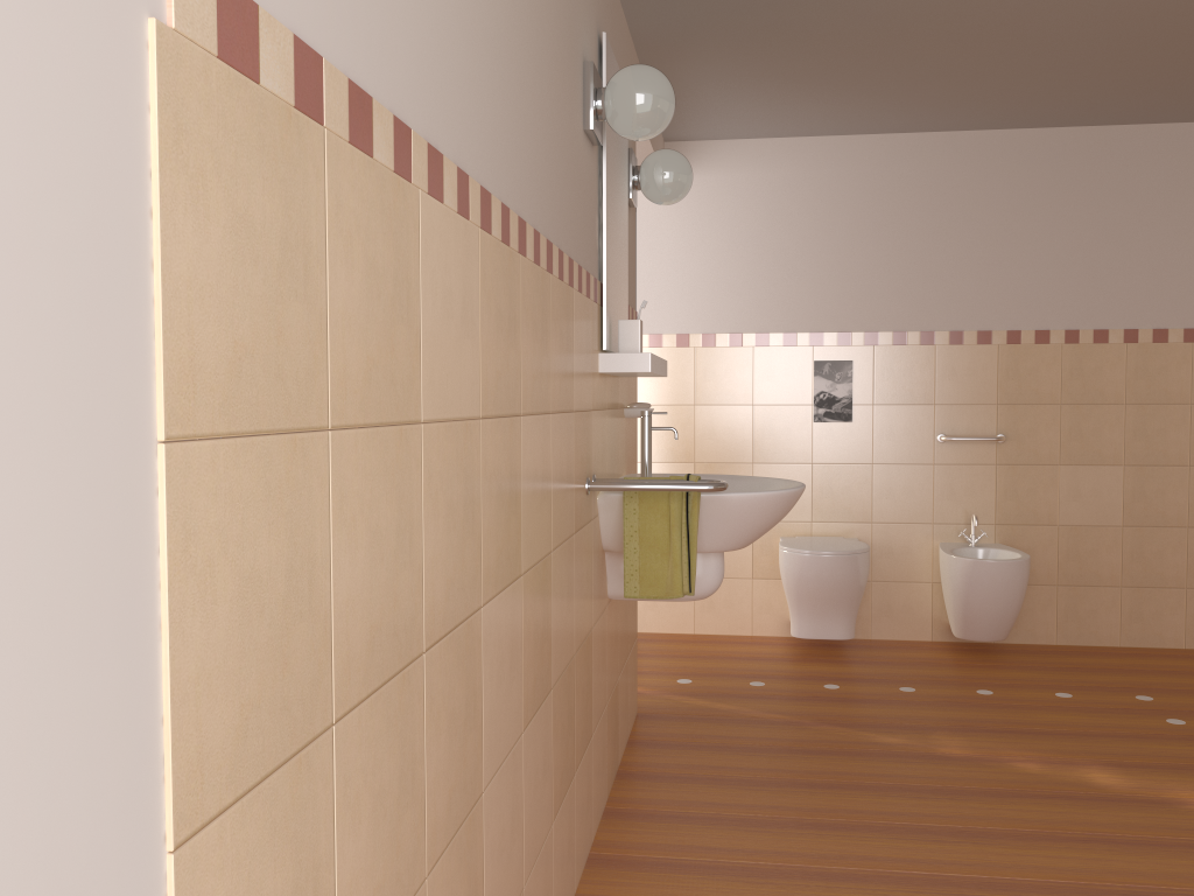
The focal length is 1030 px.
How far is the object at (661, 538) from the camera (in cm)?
252.7
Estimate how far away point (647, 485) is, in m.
2.44
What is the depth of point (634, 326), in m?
2.72
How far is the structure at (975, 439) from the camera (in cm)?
456.1
